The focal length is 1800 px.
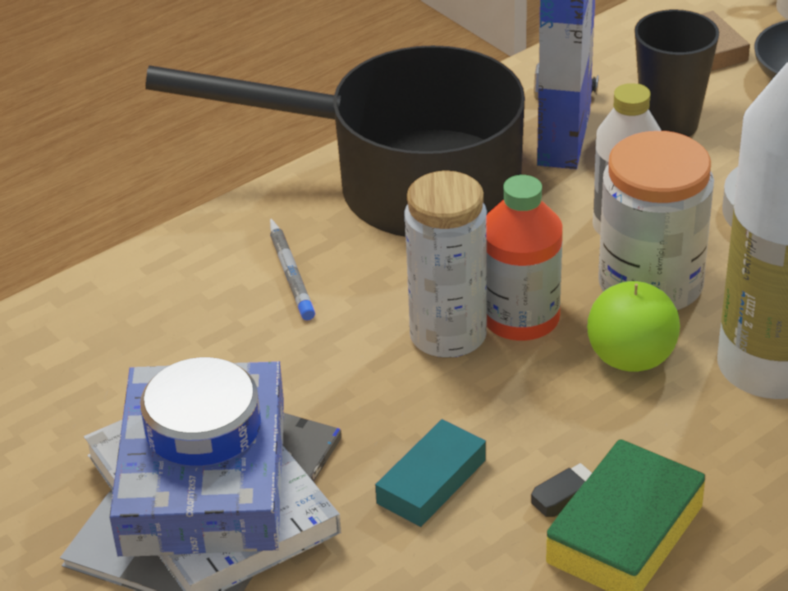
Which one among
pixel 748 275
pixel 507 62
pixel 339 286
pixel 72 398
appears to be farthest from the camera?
pixel 507 62

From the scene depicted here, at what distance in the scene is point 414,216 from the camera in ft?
4.557

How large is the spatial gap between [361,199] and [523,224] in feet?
0.723

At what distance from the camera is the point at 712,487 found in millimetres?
1352

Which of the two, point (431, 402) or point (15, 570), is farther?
point (431, 402)

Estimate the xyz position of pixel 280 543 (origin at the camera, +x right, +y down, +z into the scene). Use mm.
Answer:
(-81, 178, 1289)

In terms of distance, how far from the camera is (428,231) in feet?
4.549

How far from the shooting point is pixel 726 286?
4.611ft

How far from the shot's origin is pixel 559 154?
5.430ft

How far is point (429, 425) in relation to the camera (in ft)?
4.636

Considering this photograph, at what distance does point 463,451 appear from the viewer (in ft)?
4.463

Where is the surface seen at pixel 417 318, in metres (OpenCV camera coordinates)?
(0.019, 0.018, 1.452)

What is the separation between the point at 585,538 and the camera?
4.174ft

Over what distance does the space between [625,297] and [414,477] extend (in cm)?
22.8

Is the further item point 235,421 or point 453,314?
point 453,314

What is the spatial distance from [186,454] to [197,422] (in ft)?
0.080

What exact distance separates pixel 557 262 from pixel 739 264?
156 mm
